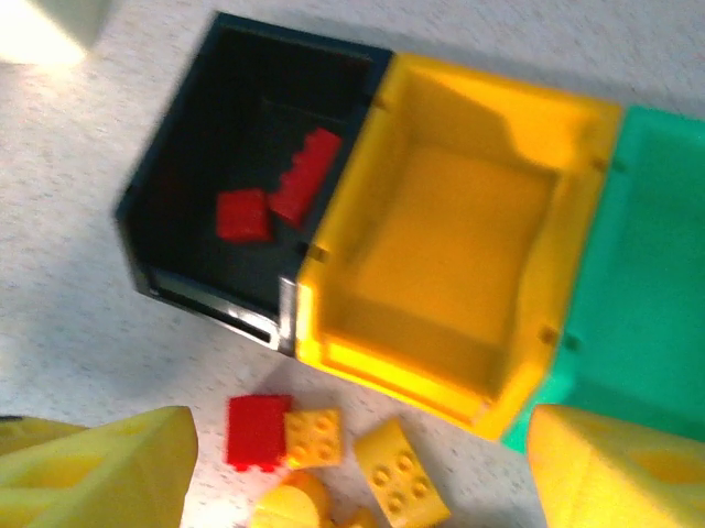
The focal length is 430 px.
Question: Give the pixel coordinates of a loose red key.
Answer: No loose red key in this image.

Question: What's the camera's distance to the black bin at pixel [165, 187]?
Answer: 26.5 cm.

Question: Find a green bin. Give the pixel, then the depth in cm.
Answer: [650, 286], 26.1 cm

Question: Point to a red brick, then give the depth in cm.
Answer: [259, 429], 25.0 cm

